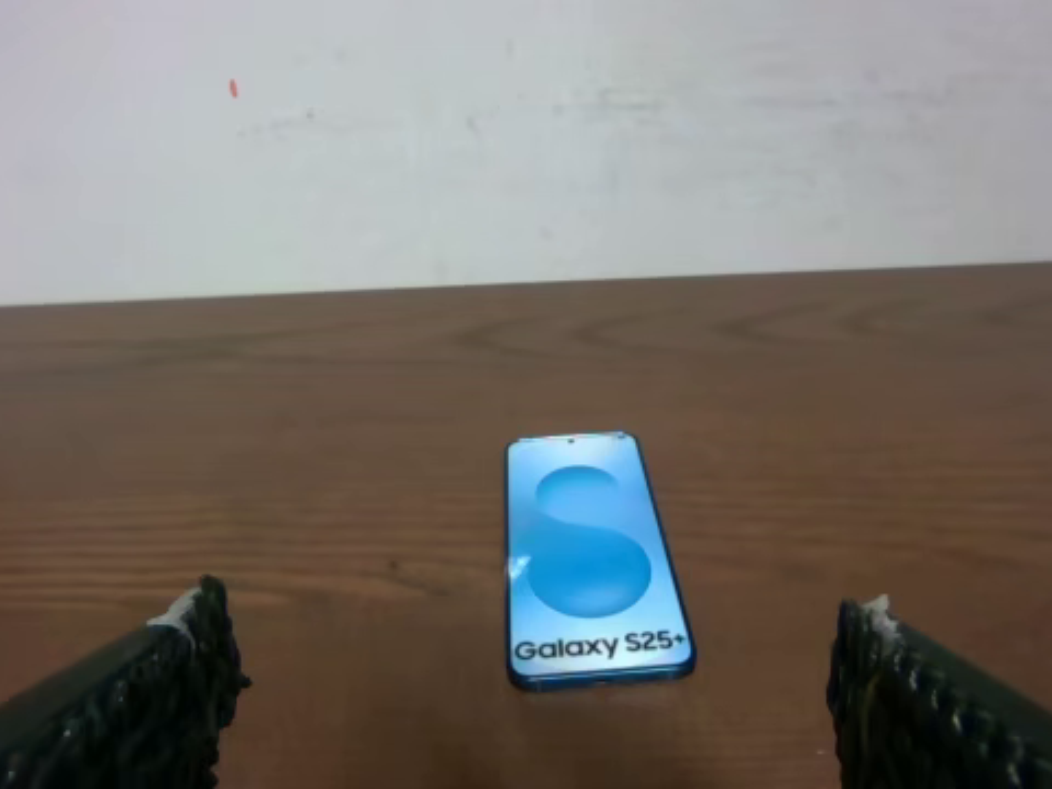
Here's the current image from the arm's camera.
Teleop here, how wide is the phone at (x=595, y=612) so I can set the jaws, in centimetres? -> 7.3
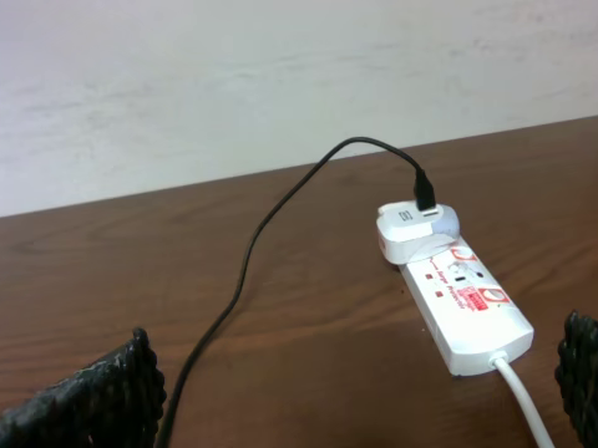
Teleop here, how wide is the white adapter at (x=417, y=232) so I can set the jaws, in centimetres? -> 6.8
